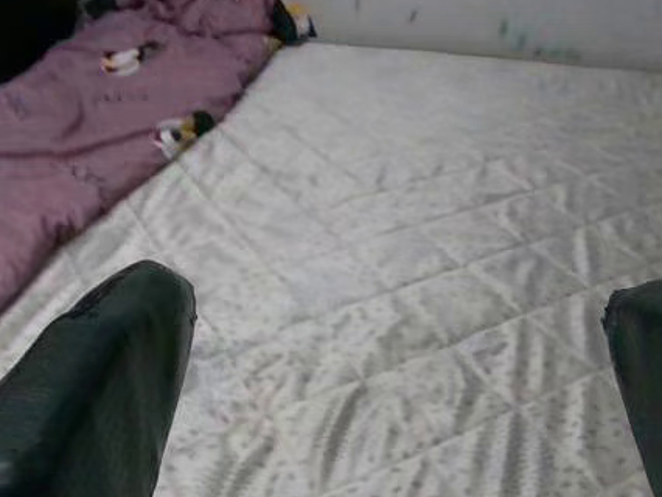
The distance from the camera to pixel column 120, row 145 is 92.5 centimeters.
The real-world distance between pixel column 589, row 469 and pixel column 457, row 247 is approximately 31.1 centimeters.
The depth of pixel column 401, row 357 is 59.5 centimeters.
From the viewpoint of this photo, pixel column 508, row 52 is 128.6 centimeters away.
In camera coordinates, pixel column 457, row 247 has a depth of 73.9 centimeters.
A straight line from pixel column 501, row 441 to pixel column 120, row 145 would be 68.0 centimeters long.
